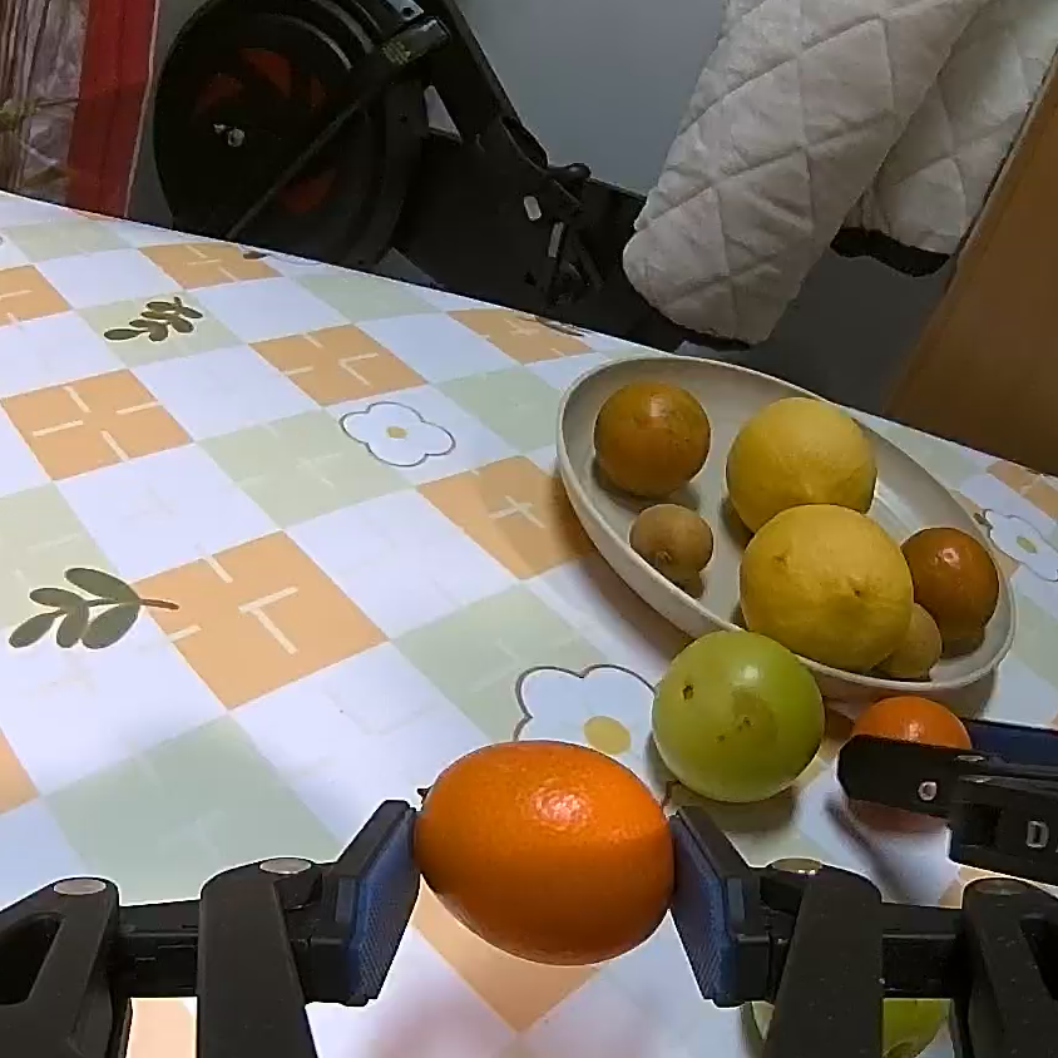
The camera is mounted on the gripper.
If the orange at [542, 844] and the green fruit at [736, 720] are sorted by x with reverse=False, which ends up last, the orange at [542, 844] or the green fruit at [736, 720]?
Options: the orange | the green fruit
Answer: the green fruit
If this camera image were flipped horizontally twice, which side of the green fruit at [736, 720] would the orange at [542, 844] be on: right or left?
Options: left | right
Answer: left
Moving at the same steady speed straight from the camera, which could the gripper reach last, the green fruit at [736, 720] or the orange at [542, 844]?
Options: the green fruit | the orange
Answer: the green fruit
